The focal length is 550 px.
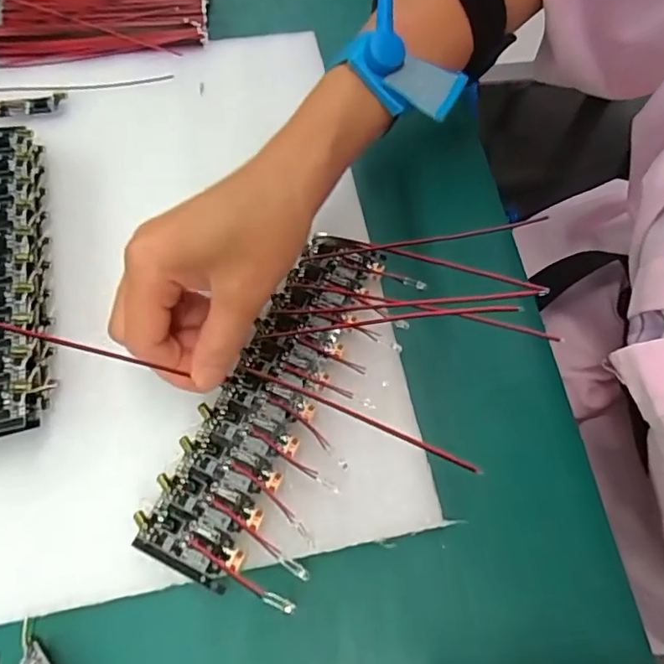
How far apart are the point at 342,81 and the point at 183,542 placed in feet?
0.64

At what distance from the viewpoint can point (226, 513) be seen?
0.769ft

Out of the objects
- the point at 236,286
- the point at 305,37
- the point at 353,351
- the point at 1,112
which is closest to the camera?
the point at 236,286

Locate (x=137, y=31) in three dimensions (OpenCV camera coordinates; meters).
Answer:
(-0.129, -0.199, 0.344)

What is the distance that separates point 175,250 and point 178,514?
0.11 meters

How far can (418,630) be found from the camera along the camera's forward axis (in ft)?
0.77

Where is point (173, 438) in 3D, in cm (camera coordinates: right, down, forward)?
(-6.8, 4.5, 24.8)

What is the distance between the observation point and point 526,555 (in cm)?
24.5

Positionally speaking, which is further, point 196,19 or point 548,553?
point 196,19

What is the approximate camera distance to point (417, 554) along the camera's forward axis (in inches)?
9.58

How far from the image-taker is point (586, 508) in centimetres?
25.1

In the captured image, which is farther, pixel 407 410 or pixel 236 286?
pixel 407 410

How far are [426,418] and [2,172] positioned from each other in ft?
0.80

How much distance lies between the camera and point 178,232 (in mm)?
200

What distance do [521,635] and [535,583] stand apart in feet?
0.07

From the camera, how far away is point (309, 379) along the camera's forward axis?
0.840 feet

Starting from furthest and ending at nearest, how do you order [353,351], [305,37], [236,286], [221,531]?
[305,37], [353,351], [221,531], [236,286]

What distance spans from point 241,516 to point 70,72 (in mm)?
289

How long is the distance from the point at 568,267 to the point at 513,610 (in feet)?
0.69

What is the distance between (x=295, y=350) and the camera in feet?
0.87

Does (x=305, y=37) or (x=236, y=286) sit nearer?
(x=236, y=286)

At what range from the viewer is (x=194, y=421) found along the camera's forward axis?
0.819 feet

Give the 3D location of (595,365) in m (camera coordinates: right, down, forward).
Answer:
(0.162, 0.019, 0.341)
